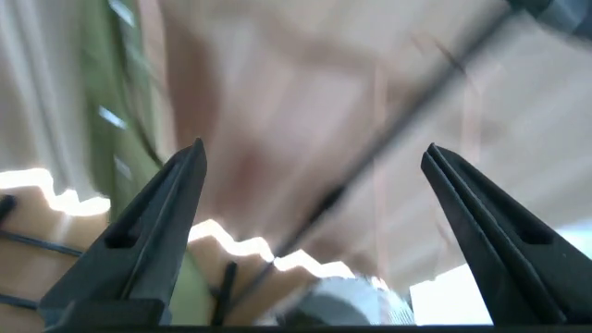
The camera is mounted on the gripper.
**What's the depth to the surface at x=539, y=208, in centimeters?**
79.9 centimeters.

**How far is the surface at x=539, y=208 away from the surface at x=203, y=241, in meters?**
Close to 1.037 meters.

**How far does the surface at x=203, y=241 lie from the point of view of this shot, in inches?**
Somewhere near 42.5 inches.

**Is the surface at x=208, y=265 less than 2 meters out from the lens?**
yes

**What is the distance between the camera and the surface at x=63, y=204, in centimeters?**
The surface at x=63, y=204 sits about 93.5 centimeters away.

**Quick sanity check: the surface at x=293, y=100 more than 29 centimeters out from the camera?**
yes

